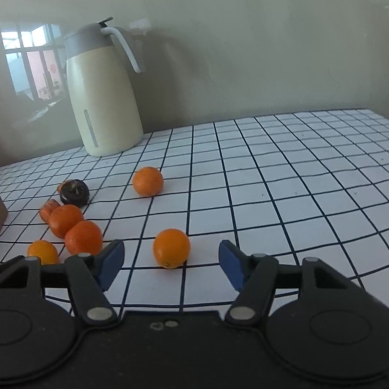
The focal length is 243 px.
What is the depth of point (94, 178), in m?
0.39
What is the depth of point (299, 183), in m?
0.26
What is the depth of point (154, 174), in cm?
29.6
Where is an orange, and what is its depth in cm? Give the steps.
Pixel: (171, 248)
Endpoints: (171, 228), (171, 268)
Apparent size = 268 − 228 = 40 px
Actual size ≈ 3.3 cm
Depth = focal length × actual size / apparent size = 243 × 3.3 / 40 = 20.0 cm
